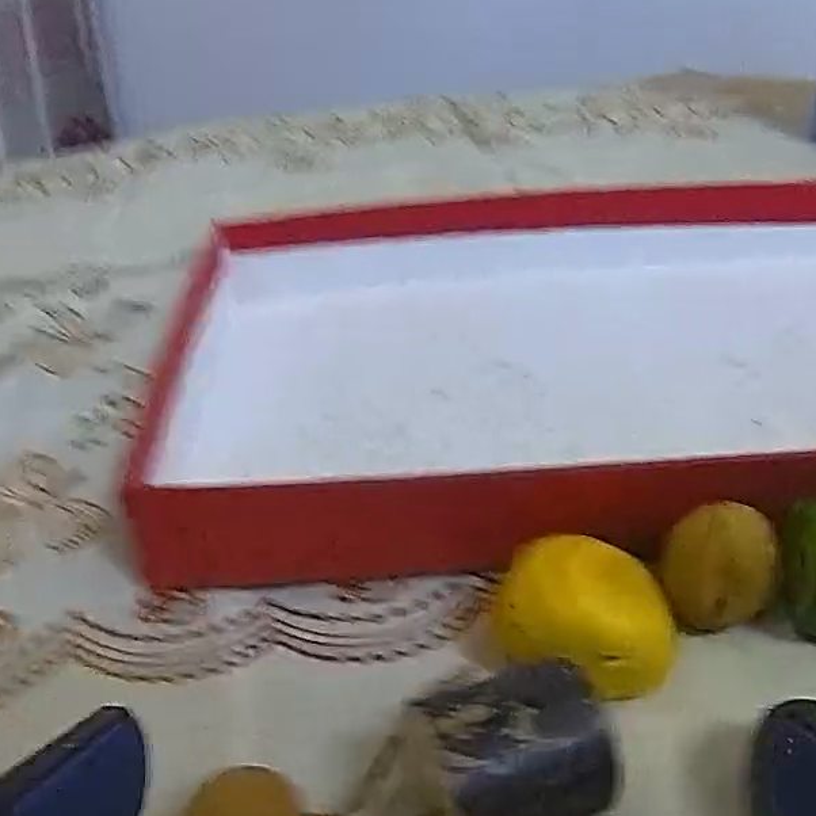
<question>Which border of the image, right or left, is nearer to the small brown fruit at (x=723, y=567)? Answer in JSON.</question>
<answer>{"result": "right"}</answer>
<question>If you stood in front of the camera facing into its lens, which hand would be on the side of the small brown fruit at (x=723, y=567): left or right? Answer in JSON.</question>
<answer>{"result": "left"}</answer>
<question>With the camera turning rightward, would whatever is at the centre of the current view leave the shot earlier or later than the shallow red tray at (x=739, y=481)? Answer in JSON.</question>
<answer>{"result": "earlier"}</answer>
